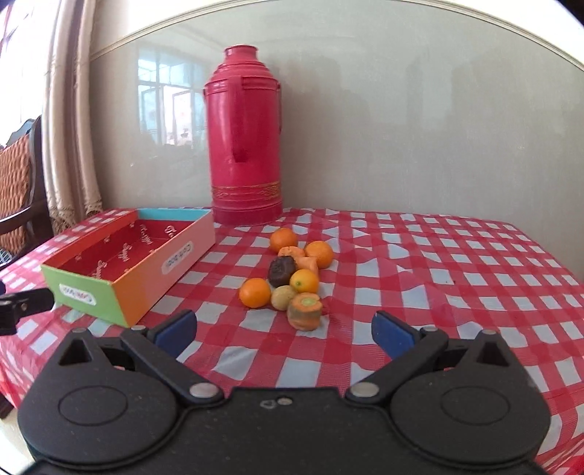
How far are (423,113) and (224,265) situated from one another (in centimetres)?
52.3

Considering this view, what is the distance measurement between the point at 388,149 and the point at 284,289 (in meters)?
0.446

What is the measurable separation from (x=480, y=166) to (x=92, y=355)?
723 mm

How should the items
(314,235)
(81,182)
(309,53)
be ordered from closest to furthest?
(314,235), (309,53), (81,182)

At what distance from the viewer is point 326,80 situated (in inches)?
20.31

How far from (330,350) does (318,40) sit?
0.611 m

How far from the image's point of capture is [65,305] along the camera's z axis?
265mm

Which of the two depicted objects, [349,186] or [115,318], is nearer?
[115,318]

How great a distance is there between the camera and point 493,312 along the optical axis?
0.238 m

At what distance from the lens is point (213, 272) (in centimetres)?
35.6

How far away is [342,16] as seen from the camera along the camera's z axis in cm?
44.0

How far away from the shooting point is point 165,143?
2.118 ft

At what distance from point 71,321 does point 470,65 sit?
34.47 inches

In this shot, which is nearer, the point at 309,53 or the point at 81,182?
the point at 309,53

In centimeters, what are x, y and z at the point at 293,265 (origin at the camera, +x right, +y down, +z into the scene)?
(1.0, 2.0, 31.5)

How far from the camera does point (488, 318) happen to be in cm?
23.0

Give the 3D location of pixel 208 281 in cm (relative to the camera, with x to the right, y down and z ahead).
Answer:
(-9.7, 4.2, 33.5)

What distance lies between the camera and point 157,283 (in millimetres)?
290

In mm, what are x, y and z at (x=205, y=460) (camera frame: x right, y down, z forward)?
(-14, 37, 36)

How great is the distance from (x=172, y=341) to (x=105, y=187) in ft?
2.852

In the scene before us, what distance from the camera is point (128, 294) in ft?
0.782

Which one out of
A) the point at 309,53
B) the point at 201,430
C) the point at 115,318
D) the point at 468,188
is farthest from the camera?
the point at 468,188

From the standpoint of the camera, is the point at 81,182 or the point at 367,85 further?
the point at 81,182
